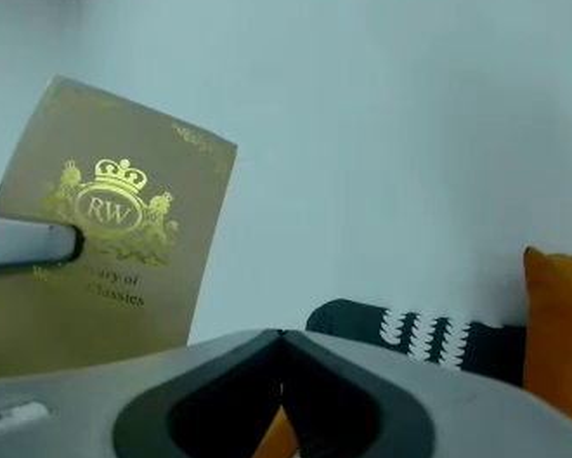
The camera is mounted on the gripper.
Q: what depth is the spot at pixel [276, 162] at
A: Approximately 62.6 centimeters.
Q: Depth estimate for the spot at pixel [82, 137], please.
A: Approximately 14.8 centimeters.
Q: Is the spot at pixel [437, 129] farther from the camera than the spot at pixel [130, 280]?
A: Yes
Q: depth from camera for the spot at pixel [153, 219]
A: That's 16.7 centimeters.
